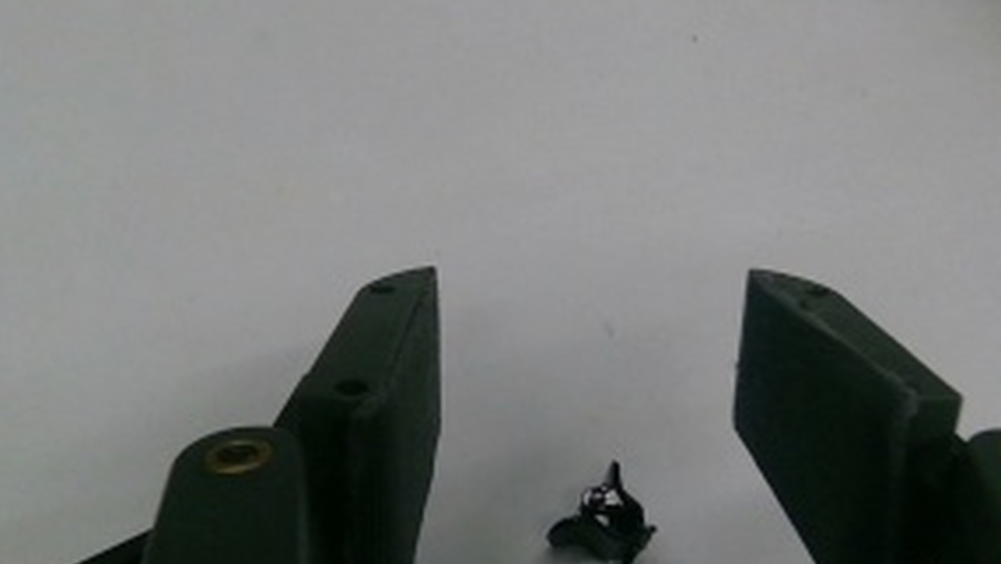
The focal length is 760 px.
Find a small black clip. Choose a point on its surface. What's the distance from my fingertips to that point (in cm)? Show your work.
Where the fingertips would meet: pixel (604, 376), depth ≈ 11.4 cm
Small black clip: pixel (614, 530), depth ≈ 11.9 cm
Ahead = object depth − fingertip depth = 11.9 − 11.4 = 0.5 cm
Right of the fingertips ≈ 0.2 cm
Down from the fingertips ≈ 2.4 cm
Straight-line distance = √(ahead² + right² + down²) = √(0.5² + 0.2² + 2.4²) = 2.5 cm
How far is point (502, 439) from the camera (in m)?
0.132
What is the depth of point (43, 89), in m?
0.159
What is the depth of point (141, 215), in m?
0.146
